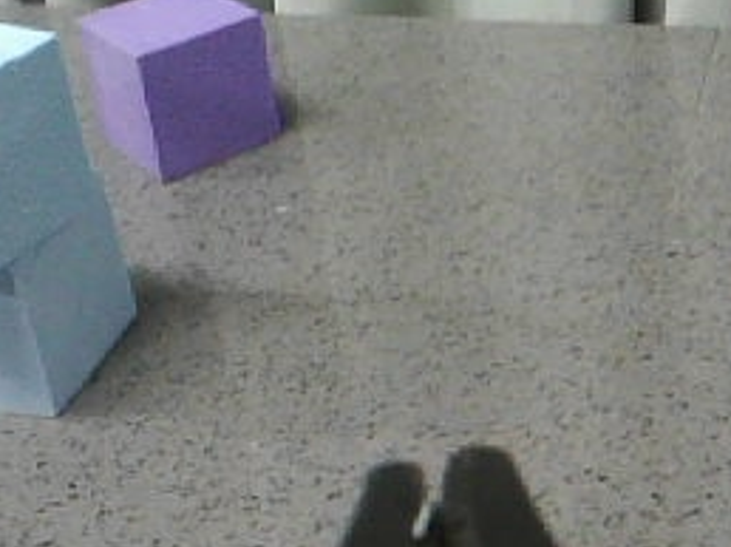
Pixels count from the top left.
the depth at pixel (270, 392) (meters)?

0.470

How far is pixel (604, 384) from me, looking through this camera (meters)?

0.451

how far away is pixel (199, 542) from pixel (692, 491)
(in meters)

0.143

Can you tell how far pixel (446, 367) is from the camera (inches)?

18.5

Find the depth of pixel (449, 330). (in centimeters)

48.6

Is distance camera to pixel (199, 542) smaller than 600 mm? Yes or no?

yes

